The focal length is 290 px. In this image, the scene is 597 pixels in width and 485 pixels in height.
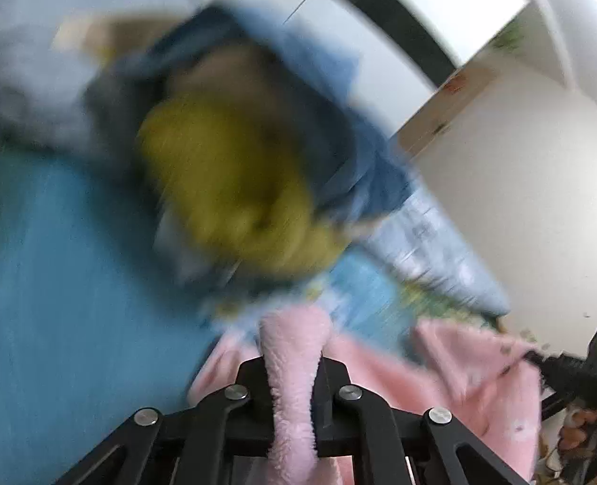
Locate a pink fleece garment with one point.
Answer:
[478,375]

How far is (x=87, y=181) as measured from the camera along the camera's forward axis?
0.811 feet

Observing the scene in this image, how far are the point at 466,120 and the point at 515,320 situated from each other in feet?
6.61

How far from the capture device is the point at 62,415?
0.12 meters

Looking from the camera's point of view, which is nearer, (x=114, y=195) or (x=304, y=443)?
(x=304, y=443)

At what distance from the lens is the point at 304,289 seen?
1.206 feet

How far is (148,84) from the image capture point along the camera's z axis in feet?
0.82

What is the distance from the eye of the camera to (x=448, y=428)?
0.06 m

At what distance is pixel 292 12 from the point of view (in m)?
1.16

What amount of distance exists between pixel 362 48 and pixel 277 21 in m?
1.50

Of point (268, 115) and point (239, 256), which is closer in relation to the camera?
point (239, 256)

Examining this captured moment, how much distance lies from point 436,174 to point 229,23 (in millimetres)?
2909

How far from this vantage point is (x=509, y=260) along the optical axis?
1918mm

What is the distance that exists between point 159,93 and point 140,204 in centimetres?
12.5

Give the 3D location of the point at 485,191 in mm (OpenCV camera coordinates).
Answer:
(1698, -483, 2231)

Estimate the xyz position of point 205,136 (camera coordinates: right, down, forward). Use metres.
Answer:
(-0.076, -0.088, 0.221)

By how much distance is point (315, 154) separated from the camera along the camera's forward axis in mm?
253

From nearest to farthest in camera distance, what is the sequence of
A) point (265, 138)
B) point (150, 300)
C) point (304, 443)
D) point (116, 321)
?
point (304, 443) → point (116, 321) → point (150, 300) → point (265, 138)
